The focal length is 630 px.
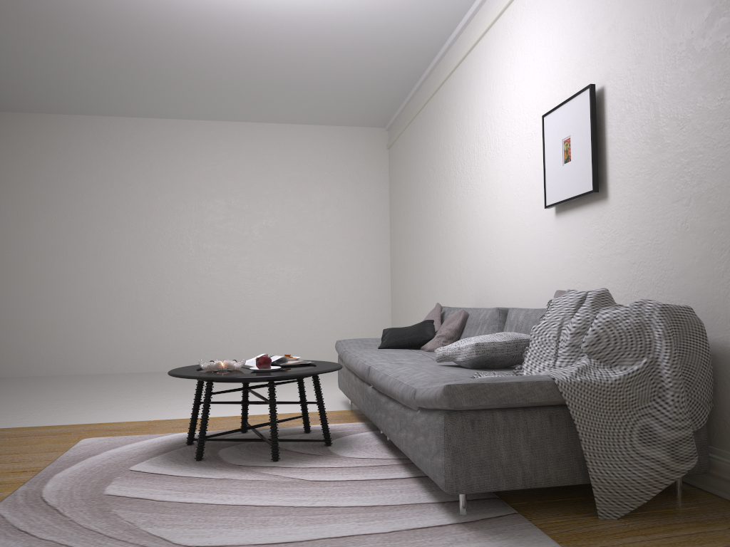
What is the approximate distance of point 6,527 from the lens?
2239mm

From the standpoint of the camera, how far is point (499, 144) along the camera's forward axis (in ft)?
15.5

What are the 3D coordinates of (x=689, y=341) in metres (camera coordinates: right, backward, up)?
(1.15, -2.43, -0.26)

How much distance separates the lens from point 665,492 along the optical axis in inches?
100

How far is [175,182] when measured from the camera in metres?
8.06

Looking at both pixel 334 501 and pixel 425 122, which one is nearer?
pixel 334 501

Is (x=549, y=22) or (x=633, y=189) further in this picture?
(x=549, y=22)

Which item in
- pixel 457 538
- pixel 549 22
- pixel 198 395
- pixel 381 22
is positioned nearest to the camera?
pixel 457 538

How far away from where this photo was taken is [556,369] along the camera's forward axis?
252 centimetres

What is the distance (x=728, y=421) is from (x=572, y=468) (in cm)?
68

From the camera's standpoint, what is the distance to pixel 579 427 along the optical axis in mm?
2256

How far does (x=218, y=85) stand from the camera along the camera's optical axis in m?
6.88

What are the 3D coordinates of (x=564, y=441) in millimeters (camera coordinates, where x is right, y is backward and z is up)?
(638, -2315, -615)

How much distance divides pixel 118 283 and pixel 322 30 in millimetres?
4258

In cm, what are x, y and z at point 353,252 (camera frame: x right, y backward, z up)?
(-50, -849, 29)

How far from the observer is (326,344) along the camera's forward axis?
329 inches

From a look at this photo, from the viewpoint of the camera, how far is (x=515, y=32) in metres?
4.44

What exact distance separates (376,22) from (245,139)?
11.1 feet

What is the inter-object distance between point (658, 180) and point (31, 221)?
7.37 meters

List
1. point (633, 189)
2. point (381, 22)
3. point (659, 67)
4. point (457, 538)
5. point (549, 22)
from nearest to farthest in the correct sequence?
point (457, 538) → point (659, 67) → point (633, 189) → point (549, 22) → point (381, 22)

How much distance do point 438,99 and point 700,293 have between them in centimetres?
418

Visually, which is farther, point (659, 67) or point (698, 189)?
point (659, 67)

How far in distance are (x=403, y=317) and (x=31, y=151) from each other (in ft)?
16.4
